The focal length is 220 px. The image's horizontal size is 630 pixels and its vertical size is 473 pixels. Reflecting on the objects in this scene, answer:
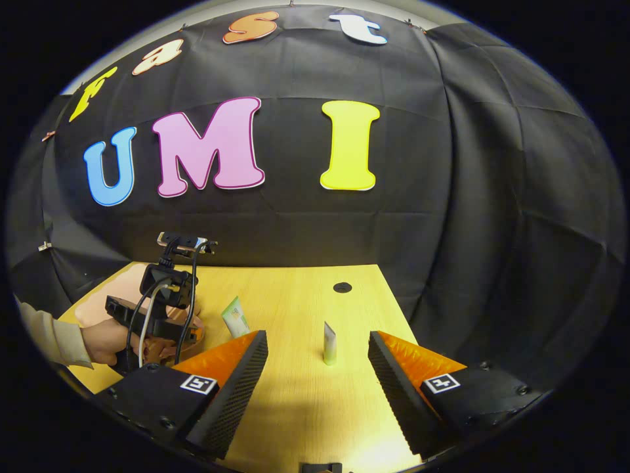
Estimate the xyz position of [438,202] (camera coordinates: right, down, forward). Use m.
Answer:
(0.438, -0.139, 0.644)

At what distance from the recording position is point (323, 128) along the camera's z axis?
0.516 metres

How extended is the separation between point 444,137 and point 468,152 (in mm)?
105

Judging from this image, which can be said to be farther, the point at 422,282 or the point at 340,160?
the point at 422,282

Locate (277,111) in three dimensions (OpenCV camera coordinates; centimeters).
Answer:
(-10.3, -39.5, 48.0)

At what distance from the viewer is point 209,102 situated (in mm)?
432

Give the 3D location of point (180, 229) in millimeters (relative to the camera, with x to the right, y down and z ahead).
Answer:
(-450, -30, 602)

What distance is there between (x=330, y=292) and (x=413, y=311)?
19.63 inches

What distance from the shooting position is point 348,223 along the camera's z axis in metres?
0.648

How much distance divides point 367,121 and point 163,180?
64.7cm

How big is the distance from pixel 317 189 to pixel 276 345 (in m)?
0.470

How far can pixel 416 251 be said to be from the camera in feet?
2.324

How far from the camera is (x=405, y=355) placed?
0.094 metres

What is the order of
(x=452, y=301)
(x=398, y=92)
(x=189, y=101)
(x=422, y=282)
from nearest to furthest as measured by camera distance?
(x=189, y=101) → (x=398, y=92) → (x=452, y=301) → (x=422, y=282)

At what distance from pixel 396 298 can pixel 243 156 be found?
80.5cm

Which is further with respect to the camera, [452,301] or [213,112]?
[452,301]

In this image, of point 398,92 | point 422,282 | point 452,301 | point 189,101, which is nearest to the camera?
point 189,101

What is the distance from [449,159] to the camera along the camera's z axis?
0.587 m

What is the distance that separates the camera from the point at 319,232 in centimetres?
65.6

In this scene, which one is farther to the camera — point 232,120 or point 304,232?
point 304,232

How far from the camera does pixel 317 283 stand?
0.630 meters

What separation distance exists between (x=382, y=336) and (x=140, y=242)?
34.52 inches

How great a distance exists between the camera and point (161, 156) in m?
0.466
